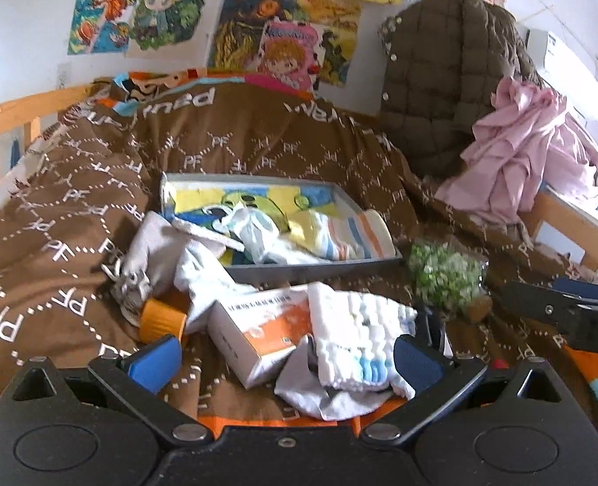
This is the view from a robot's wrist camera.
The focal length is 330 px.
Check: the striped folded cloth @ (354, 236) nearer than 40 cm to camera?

No

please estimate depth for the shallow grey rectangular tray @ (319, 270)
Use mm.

439

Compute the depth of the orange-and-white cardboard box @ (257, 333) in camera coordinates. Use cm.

27.4

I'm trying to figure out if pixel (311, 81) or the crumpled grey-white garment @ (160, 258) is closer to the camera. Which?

crumpled grey-white garment @ (160, 258)

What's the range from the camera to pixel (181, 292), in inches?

12.1

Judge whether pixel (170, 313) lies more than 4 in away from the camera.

Yes

